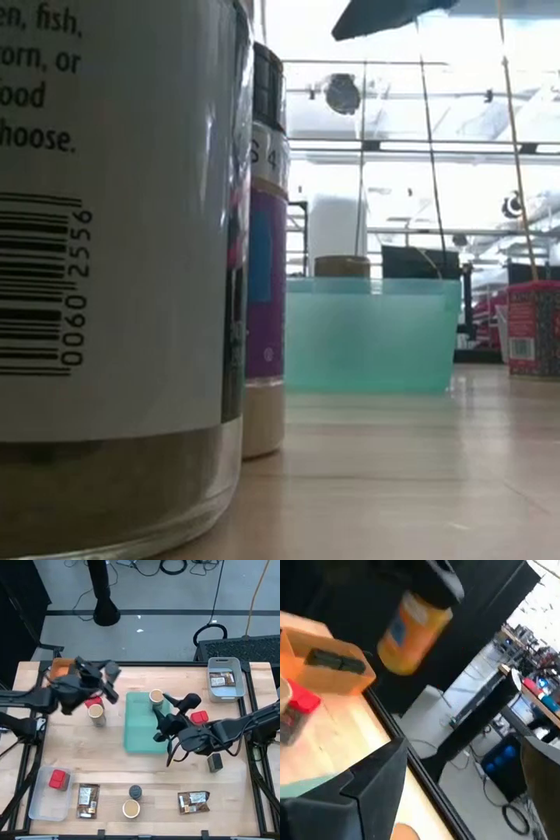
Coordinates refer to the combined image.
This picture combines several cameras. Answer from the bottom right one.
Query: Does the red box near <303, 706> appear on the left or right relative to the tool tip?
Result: Left
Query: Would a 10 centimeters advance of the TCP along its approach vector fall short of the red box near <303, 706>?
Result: Yes
